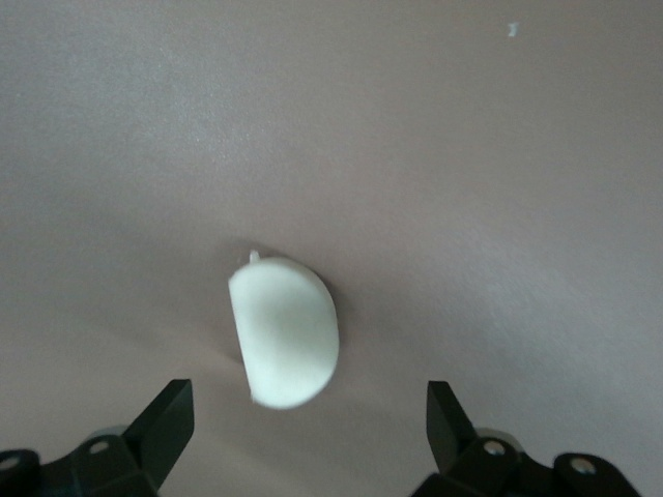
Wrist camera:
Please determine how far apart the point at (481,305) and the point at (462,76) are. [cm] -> Straight line: 11.5 cm.
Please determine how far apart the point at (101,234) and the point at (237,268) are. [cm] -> Straight line: 6.7 cm.
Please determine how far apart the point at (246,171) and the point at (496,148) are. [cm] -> Straight line: 12.4 cm.
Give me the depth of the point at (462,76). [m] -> Depth: 0.194 m.
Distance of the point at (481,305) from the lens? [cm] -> Around 20.8 cm.
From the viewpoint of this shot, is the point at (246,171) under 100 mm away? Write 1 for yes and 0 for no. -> 0
